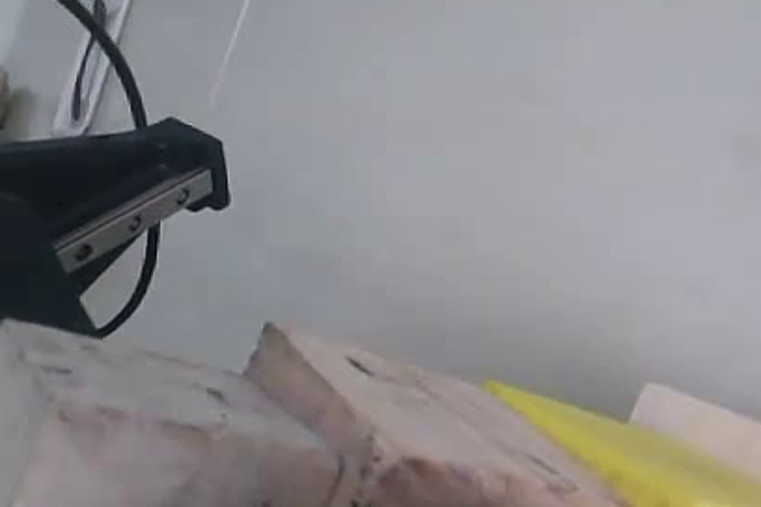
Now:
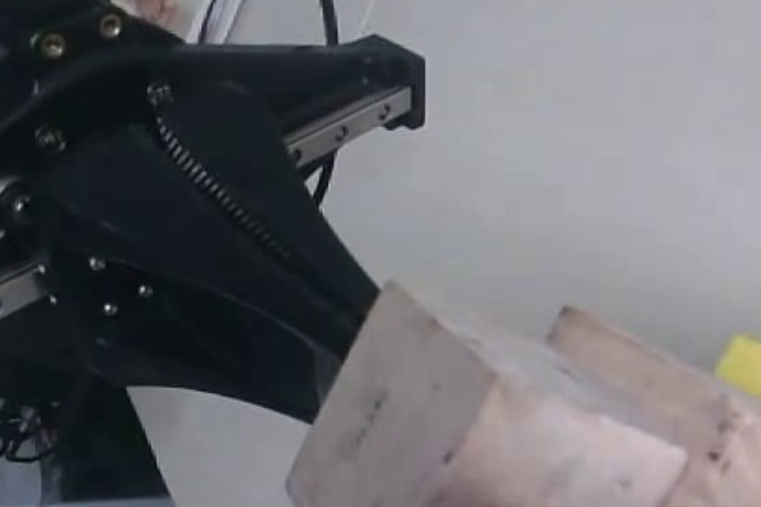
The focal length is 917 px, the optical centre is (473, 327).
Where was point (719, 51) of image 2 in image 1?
[548, 65]
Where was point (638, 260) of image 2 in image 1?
[488, 284]
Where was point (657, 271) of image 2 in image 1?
[506, 294]
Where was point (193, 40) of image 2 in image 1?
[68, 99]
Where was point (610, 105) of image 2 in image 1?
[454, 129]
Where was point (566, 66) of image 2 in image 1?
[411, 93]
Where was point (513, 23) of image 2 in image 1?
[361, 54]
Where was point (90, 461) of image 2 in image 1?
out of view
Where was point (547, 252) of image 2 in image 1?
[405, 285]
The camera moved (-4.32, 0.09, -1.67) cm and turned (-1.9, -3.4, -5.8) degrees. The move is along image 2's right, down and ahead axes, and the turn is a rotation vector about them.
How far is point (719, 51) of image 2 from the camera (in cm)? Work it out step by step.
Same point in image 1: (548, 65)
Lens distortion: small
With the camera's turn undone = (548, 65) rotated by (1.9, 3.4, 5.8) degrees = (632, 42)
Parallax in x = 632 - 719 = -87 px
Pixels from centre = 632 - 473 = 159 px
Depth = (focal length × move right - pixels from centre × move ahead) / parallax = (917 × (-4.32) - 159 × (-1.67)) / (-87) = (-3961.44 - (-265.53)) / (-87) = -3695.91 / (-87) = 42.5 cm
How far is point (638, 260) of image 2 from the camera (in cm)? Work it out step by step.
Same point in image 1: (488, 284)
Lens distortion: small
With the camera's turn undone = (488, 284) rotated by (1.9, 3.4, 5.8) degrees = (548, 258)
Parallax in x = 548 - 638 = -90 px
Pixels from centre = 548 - 473 = 75 px
Depth = (focal length × move right - pixels from centre × move ahead) / parallax = (917 × (-4.32) - 75 × (-1.67)) / (-90) = (-3961.44 - (-125.25)) / (-90) = -3836.19 / (-90) = 42.6 cm
